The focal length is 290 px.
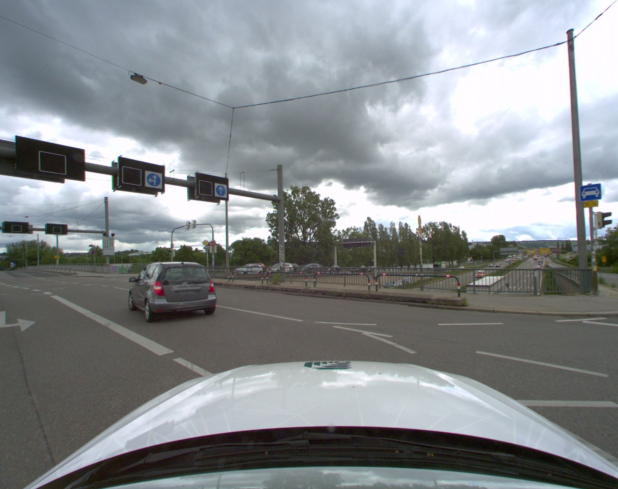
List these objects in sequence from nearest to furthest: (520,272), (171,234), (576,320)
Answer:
(576,320), (520,272), (171,234)

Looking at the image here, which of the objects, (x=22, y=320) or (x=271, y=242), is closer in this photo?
(x=22, y=320)

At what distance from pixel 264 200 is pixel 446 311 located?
13301mm

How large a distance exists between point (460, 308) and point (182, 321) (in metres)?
8.04

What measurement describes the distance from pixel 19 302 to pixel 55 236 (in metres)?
29.8

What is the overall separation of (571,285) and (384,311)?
7.97 metres

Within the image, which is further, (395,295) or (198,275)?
(395,295)

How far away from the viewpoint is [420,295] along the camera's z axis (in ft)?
31.4

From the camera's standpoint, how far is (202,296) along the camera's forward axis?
7.68m

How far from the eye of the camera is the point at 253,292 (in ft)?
48.7

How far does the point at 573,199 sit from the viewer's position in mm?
10625

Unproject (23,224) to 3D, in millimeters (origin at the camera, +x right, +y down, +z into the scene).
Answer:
(-32158, -2132, 34109)

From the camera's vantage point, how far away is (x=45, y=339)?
6.35 m

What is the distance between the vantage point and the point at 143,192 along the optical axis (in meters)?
13.4

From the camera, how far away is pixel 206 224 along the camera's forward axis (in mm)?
33075

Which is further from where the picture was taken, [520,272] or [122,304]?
[122,304]

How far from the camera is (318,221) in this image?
216 ft

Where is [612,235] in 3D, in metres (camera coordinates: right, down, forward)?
(78.53, -2.35, 69.92)

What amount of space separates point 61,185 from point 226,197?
21.8 feet

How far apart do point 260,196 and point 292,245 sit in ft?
174

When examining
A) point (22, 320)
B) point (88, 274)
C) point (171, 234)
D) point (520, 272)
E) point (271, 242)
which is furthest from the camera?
point (271, 242)

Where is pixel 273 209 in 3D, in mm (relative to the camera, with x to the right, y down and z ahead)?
(-8381, -8215, 68724)

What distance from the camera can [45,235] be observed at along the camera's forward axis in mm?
35860
